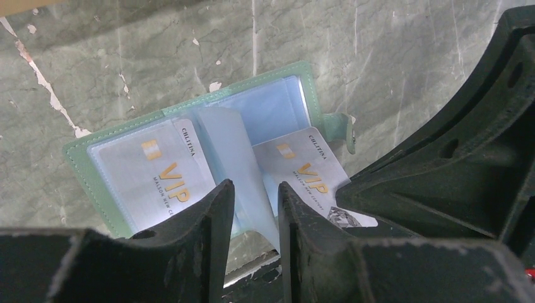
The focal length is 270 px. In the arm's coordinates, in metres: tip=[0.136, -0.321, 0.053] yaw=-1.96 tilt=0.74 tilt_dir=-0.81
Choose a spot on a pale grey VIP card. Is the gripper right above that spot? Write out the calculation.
Pale grey VIP card: at (151, 163)
Going straight down, the gripper lands at: (241, 170)
Offset right in the image ≈ -0.054 m
Offset up in the image ≈ 0.008 m
Image right, in the arm's axes = (cos(yaw), sin(yaw)) = (cos(-1.96), sin(-1.96)) = (-0.379, -0.925)
Image up, in the arm's axes = (-sin(yaw), cos(yaw)) = (0.925, -0.379)
Move = offset right * image right + offset up * image up = -0.054 * (-0.379, -0.925) + 0.008 * (0.925, -0.379) = (0.028, 0.047) m
New position = tip + move = (0.136, -0.321) + (0.028, 0.047) = (0.164, -0.274) m
Length of the move = sqrt(0.028^2 + 0.047^2) = 0.055 m
Lined up (within 0.02 m)? 0.055 >= 0.02, so no
